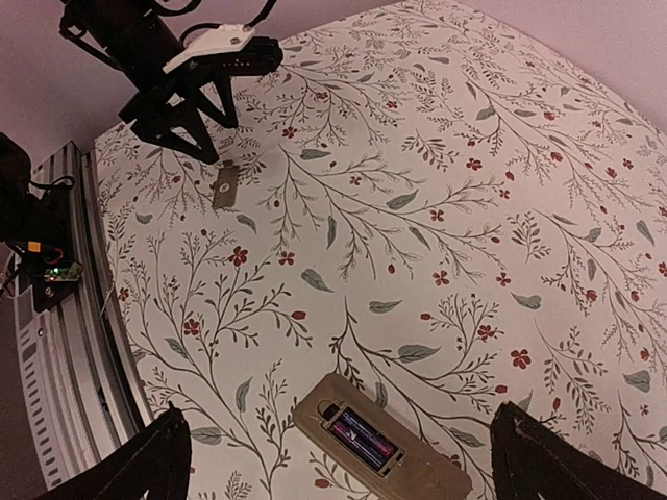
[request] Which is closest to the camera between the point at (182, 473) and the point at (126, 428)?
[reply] The point at (182, 473)
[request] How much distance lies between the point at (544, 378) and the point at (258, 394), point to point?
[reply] ~8.7 inches
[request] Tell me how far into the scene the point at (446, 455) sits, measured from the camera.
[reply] ~8.4 inches
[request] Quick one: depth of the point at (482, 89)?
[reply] ~15.8 inches
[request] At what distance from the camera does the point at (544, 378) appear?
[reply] ~9.0 inches
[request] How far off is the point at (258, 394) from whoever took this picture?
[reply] ~9.9 inches
